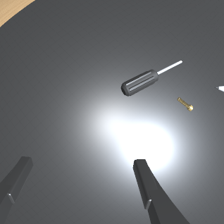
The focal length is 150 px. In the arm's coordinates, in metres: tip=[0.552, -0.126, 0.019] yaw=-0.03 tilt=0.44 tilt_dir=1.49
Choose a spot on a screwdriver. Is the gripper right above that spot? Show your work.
Screwdriver: pixel (143, 80)
Where the gripper would land: (86, 148)
Error right in the image: about 0.073 m
Error up in the image: about 0.088 m
Image right, in the arm's axes = (cos(yaw), sin(yaw)) = (cos(-0.03), sin(-0.03)) = (1.000, -0.030)
Image up, in the arm's axes = (-sin(yaw), cos(yaw)) = (0.030, 1.000)
Move = error right * image right + error up * image up = 0.073 * (1.000, -0.030) + 0.088 * (0.030, 1.000) = (0.076, 0.086) m
Goal = tip + move = (0.552, -0.126) + (0.076, 0.086) = (0.628, -0.040) m
Length of the move = sqrt(0.076^2 + 0.086^2) = 0.115 m
Lined up (within 0.02 m)? 0.115 >= 0.02, so no
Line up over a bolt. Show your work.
Bolt: pixel (185, 104)
Where the gripper would land: (86, 148)
Error right in the image: about 0.146 m
Error up in the image: about 0.060 m
Image right, in the arm's axes = (cos(yaw), sin(yaw)) = (cos(-0.03), sin(-0.03)) = (1.000, -0.030)
Image up, in the arm's axes = (-sin(yaw), cos(yaw)) = (0.030, 1.000)
Move = error right * image right + error up * image up = 0.146 * (1.000, -0.030) + 0.060 * (0.030, 1.000) = (0.148, 0.056) m
Goal = tip + move = (0.552, -0.126) + (0.148, 0.056) = (0.700, -0.070) m
Length of the move = sqrt(0.148^2 + 0.056^2) = 0.158 m
Lined up to begin with (within 0.02 m)? 0.158 >= 0.02, so no
